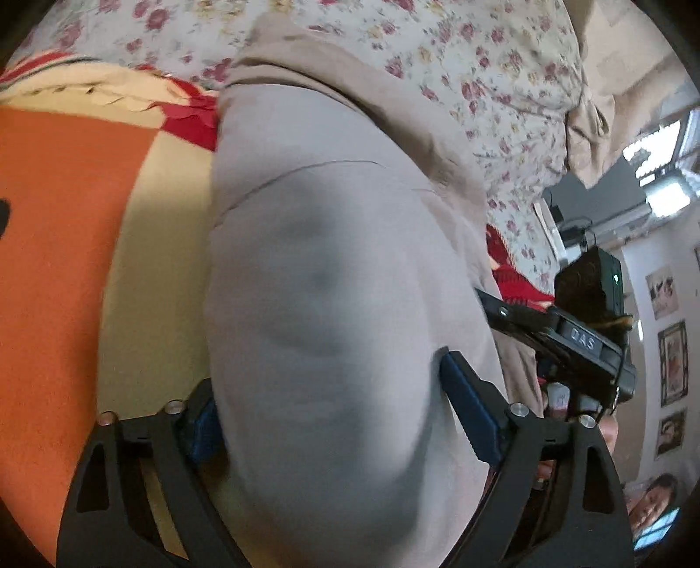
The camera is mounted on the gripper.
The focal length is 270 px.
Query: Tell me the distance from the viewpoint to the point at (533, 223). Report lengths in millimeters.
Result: 472
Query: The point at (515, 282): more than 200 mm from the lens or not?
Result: yes
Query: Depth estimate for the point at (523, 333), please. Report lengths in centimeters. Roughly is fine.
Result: 14
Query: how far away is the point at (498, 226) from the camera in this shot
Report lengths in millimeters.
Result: 421
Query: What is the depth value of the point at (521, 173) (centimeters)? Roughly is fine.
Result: 44
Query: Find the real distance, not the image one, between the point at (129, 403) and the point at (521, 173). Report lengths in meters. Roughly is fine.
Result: 0.65
